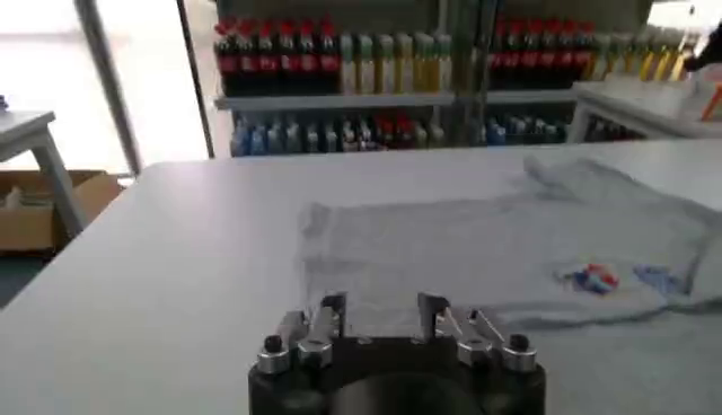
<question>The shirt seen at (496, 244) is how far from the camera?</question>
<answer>It's roughly 45.2 cm from the lens.</answer>
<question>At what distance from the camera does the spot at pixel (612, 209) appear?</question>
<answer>It's about 52.7 cm away.</answer>
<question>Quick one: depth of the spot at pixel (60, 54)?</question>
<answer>I'd say 181.5 cm.</answer>
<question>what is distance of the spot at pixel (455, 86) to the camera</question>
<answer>Depth: 141.8 cm.</answer>
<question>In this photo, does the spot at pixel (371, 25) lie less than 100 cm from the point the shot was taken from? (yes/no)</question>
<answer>no</answer>
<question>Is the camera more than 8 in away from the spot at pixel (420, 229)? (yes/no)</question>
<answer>yes</answer>
